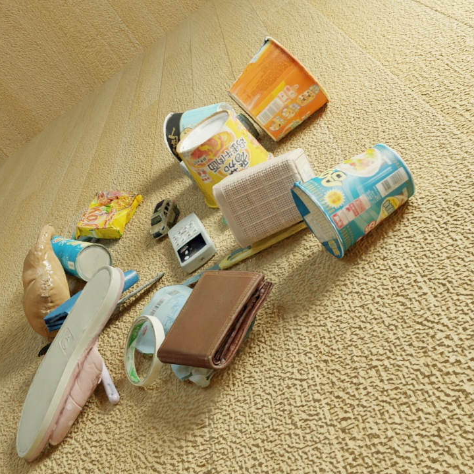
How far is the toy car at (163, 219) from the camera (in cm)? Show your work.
Opposite edges: (173, 200), (154, 239)
True span ≈ 7.5 cm
Apparent span = √((173 - 154)² + (239 - 200)²) = 43 px
Focal length ≈ 600 px
Depth = focal length × true span / apparent span = 600 × 7.5 / 43 = 104.7 cm
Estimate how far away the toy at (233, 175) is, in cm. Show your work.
Opposite edges: (247, 166), (224, 225)
True span ≈ 9.5 cm
Apparent span = √((247 - 224)² + (225 - 166)²) = 63 px
Depth = focal length × true span / apparent span = 600 × 9.5 / 63 = 90.5 cm
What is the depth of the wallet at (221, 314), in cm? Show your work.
Opposite edges: (242, 271), (189, 366)
True span ≈ 12.1 cm
Apparent span = √((242 - 189)² + (366 - 271)²) = 109 px
Depth = focal length × true span / apparent span = 600 × 12.1 / 109 = 66.6 cm
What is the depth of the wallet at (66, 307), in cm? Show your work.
Opposite edges: (45, 323), (135, 271)
True span ≈ 16.0 cm
Apparent span = √((135 - 45)² + (323 - 271)²) = 104 px
Depth = focal length × true span / apparent span = 600 × 16.0 / 104 = 92.3 cm
